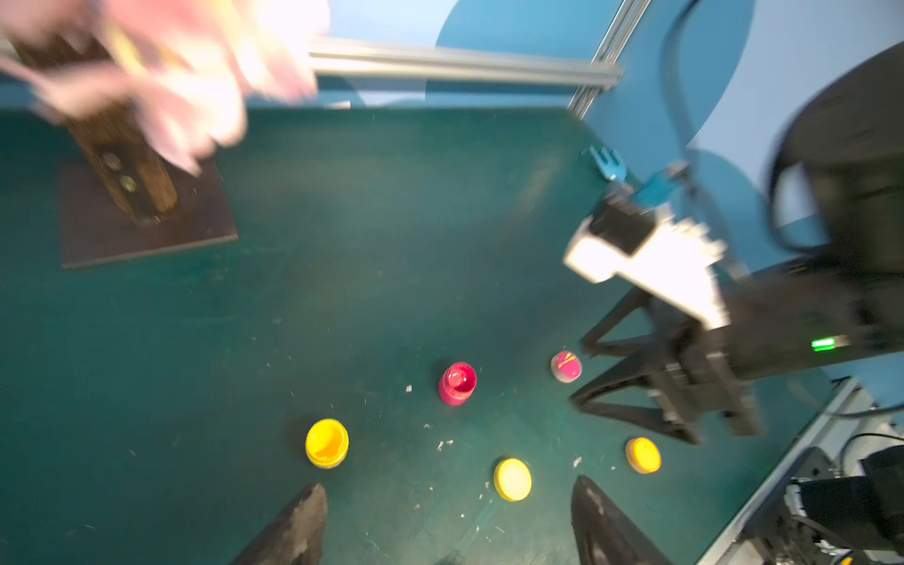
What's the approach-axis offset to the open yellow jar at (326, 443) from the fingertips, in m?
Around 0.12 metres to go.
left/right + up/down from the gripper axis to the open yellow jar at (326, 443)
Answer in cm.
It's 10 centimetres to the left and 12 centimetres down.
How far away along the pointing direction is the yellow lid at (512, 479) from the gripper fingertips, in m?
Roughly 0.13 metres.
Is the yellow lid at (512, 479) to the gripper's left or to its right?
I'm going with right.
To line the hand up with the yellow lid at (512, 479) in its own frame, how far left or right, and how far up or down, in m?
In the gripper's own frame, pointing the fingers straight at the yellow lid at (512, 479) calls for a shift of 0.06 metres to the right and 0.17 metres down.
